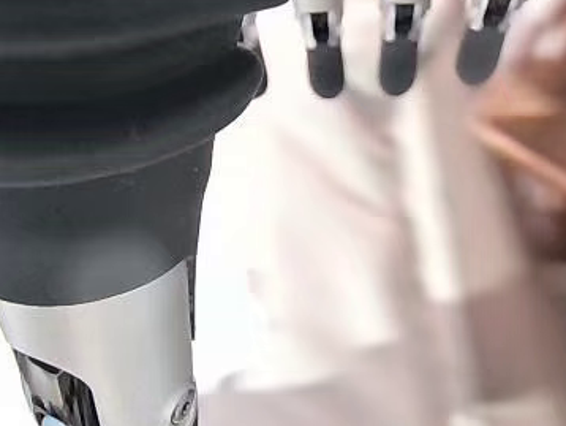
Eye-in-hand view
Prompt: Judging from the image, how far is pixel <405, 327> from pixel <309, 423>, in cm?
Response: They're about 12.9 centimetres apart.

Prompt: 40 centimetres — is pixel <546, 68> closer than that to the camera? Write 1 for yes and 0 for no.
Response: 0

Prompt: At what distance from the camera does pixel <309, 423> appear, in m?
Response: I'd say 0.404 metres.

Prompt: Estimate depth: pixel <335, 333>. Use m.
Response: It's 0.439 metres away.

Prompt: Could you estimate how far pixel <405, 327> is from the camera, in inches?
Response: About 18.3 inches from the camera.

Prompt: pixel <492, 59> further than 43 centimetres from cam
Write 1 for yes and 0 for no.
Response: 0

